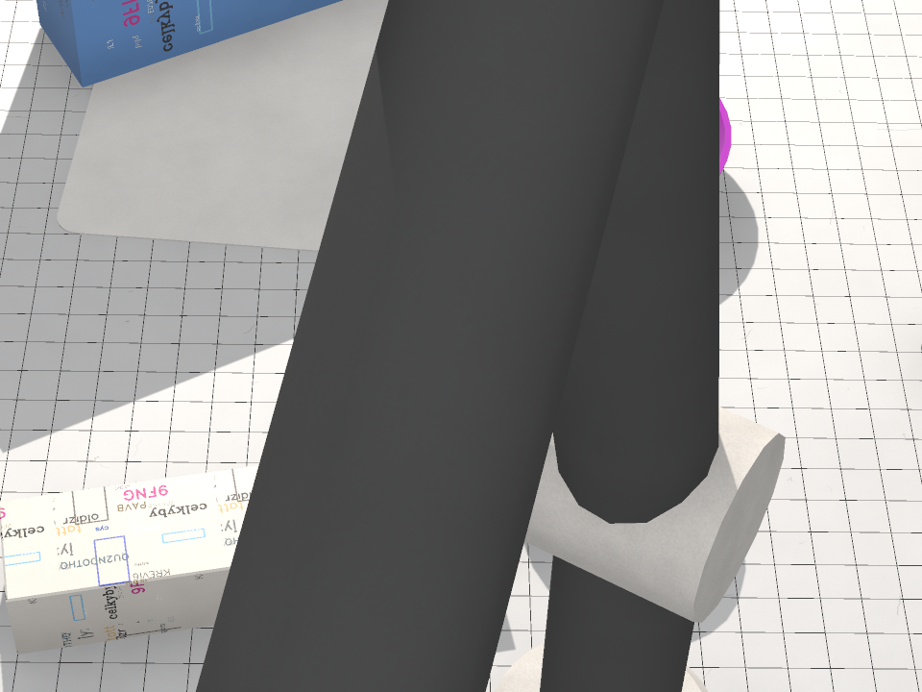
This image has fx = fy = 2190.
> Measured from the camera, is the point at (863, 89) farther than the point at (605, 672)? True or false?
True
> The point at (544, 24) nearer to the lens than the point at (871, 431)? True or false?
True
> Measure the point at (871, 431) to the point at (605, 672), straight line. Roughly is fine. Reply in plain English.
About 26 centimeters apart.
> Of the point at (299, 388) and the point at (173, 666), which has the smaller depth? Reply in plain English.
The point at (299, 388) is closer to the camera.
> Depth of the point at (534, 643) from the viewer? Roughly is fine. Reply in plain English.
Close to 86 centimeters.
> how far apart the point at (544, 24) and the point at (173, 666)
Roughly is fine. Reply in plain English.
It comes to 52 centimeters.
